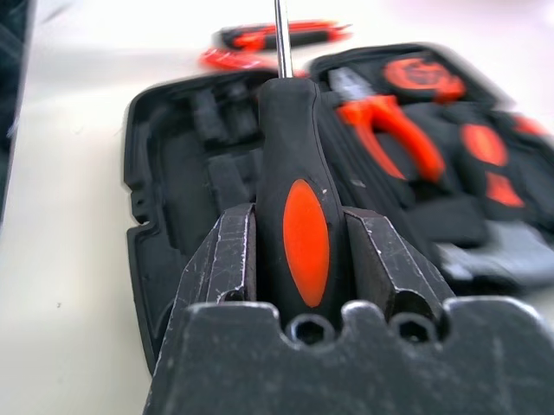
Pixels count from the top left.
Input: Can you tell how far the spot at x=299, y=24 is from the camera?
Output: 15.5 inches
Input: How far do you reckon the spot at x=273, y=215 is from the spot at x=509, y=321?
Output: 2.1 inches
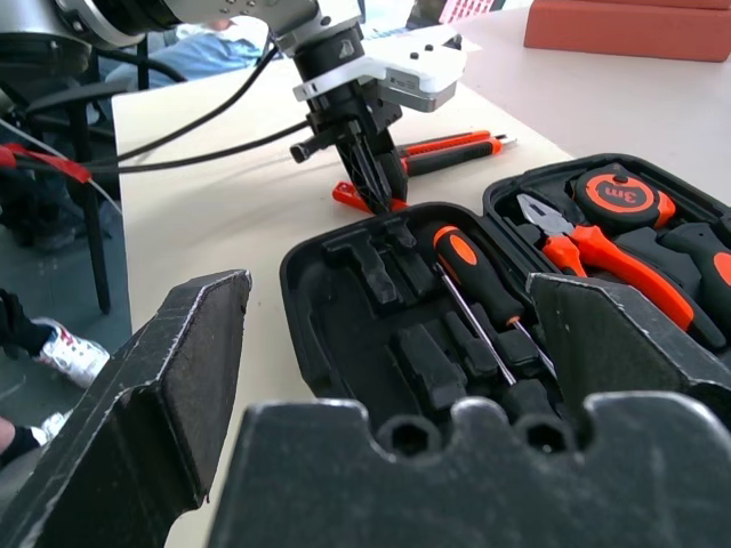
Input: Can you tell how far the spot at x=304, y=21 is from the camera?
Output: 11.0 inches
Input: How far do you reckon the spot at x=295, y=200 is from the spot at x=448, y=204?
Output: 5.4 inches
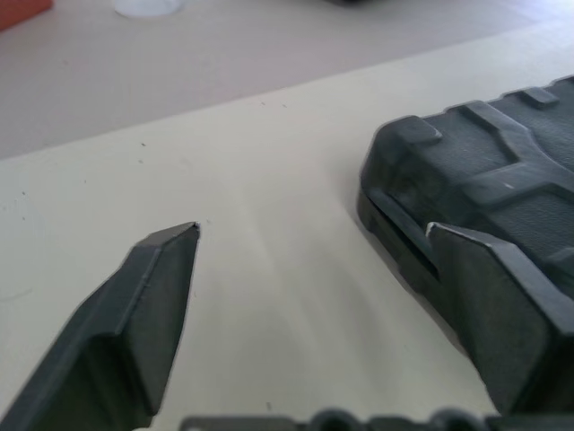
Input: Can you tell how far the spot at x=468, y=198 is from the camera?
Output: 6.1 inches
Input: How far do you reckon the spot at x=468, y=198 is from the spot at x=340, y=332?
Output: 3.3 inches
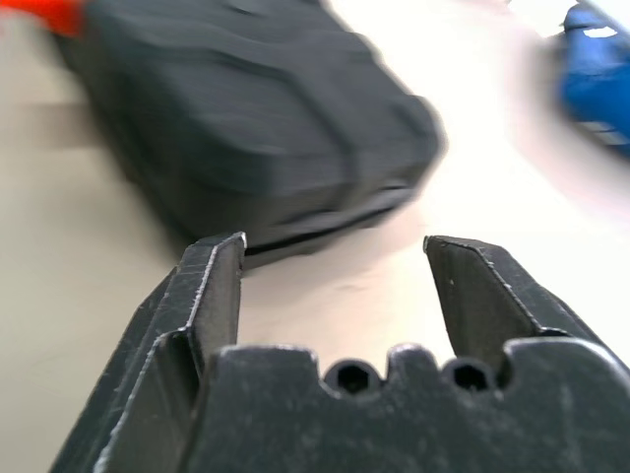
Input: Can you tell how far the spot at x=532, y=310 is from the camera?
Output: 2.5 inches
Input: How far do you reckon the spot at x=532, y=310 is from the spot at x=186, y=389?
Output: 2.3 inches
